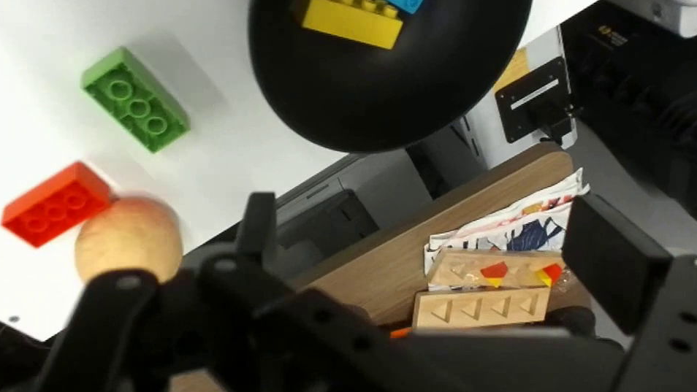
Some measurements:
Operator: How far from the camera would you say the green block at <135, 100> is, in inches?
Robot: Roughly 13.0 inches.
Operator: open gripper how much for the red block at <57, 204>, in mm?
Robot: That'd be about 37 millimetres.
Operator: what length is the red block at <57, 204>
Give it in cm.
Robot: It's about 7.0 centimetres long.
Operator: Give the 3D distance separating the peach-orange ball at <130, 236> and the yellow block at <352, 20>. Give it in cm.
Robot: Roughly 20.3 centimetres.
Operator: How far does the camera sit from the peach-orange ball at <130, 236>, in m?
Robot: The camera is 0.360 metres from the peach-orange ball at <130, 236>.
